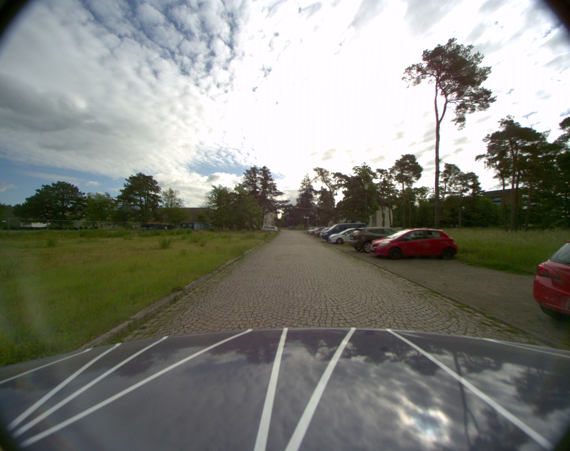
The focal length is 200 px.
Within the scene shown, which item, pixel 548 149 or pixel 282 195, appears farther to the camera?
pixel 282 195

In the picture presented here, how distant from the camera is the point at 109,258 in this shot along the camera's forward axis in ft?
31.2

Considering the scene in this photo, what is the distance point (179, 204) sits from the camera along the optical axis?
229ft

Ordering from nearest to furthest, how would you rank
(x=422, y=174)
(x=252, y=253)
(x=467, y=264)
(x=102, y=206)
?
(x=467, y=264)
(x=252, y=253)
(x=422, y=174)
(x=102, y=206)

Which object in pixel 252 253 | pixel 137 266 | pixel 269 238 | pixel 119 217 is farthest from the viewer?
pixel 119 217

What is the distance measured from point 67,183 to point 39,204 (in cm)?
1199

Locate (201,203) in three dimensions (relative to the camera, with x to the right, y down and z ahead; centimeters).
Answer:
(-1733, -492, 4095)

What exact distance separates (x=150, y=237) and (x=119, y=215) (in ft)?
164

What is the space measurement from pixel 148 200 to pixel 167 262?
69.4 metres

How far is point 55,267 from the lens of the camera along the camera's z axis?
24.1 feet

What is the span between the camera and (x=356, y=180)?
4371 centimetres

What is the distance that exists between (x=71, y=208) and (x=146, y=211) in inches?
1191

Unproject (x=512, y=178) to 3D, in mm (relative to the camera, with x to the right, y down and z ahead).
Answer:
(38931, -8405, 34483)

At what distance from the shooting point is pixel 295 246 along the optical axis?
51.8ft

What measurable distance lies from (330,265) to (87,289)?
7708mm

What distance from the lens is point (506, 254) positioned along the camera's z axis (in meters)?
7.98

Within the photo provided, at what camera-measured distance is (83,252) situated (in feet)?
39.2

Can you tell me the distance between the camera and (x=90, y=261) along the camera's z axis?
901cm

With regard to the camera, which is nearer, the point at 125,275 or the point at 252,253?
the point at 125,275

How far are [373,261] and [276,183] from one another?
201 ft

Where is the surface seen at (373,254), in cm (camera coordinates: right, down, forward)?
(450, 135, 1029)

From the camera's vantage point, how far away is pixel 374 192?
53374 millimetres
